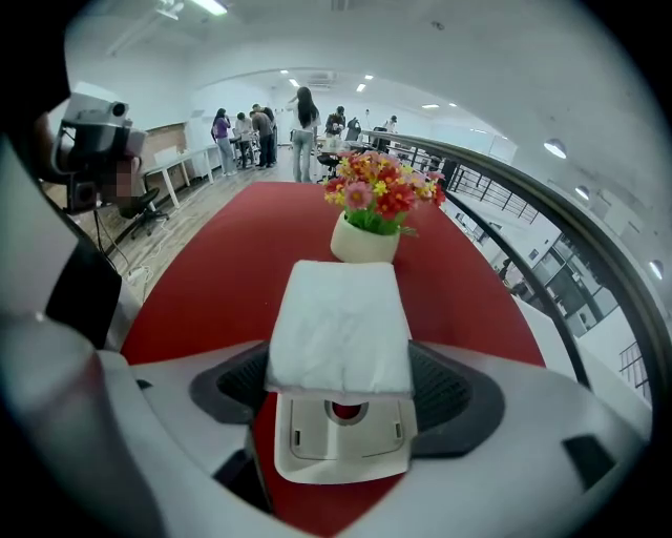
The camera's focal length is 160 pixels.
Depth estimate for pixel column 233, row 239, please.
A. 66.8cm
B. 32.6cm

B.

Which has the larger depth value, pixel column 212, row 290 or pixel column 477, row 267?
A. pixel column 212, row 290
B. pixel column 477, row 267

B.

I'm wondering how far pixel column 233, row 239 is from pixel column 404, row 371.
A. 152.8cm
B. 301.7cm
C. 39.2cm
D. 77.4cm

C.

How far away from the viewer does pixel column 197, row 210 sit?
A. 335.3cm
B. 610.9cm
C. 184.1cm
D. 1112.8cm

C.

What is the distance between the camera and pixel column 404, row 371?
A. 7.4cm
B. 2.1cm
C. 3.9cm

A.

Which sits further from the lens, pixel column 289, row 166 or pixel column 292, row 228?
A. pixel column 289, row 166
B. pixel column 292, row 228

A.

